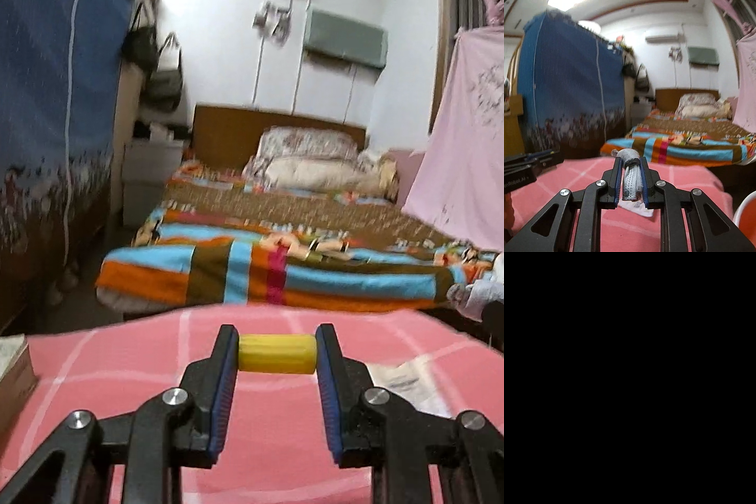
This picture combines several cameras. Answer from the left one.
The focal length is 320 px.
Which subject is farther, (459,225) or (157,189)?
(157,189)

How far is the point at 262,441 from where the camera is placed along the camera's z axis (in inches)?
7.04

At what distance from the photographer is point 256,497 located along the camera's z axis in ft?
0.453

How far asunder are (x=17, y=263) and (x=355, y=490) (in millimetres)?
998

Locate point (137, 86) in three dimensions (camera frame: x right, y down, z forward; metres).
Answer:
(-0.865, -1.220, 2.066)

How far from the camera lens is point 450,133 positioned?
4.940 feet

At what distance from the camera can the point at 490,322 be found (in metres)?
0.129

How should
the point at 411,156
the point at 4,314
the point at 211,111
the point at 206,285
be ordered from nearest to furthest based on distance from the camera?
the point at 206,285 → the point at 4,314 → the point at 411,156 → the point at 211,111

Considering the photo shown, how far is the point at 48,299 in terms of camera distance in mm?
1110

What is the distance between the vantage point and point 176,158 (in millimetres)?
2078

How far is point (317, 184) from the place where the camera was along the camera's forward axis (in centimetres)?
199.4

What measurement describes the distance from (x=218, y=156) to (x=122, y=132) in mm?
795

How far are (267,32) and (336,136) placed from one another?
1.102 metres

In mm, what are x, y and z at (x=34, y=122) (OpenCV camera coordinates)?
(-681, -399, 773)

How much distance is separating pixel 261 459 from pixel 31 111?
1046 millimetres

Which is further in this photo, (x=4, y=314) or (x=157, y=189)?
(x=157, y=189)

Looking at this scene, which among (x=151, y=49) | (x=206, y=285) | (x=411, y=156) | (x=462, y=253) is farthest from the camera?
(x=411, y=156)

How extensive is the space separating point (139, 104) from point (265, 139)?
3.401ft

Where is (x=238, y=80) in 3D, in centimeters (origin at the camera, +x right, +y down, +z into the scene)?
(-12.4, -138.5, 235.2)

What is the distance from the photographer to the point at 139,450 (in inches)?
2.15

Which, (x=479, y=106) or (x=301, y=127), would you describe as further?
(x=301, y=127)

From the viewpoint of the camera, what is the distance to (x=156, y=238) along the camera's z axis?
0.871 metres

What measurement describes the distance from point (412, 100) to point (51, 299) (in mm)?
2466
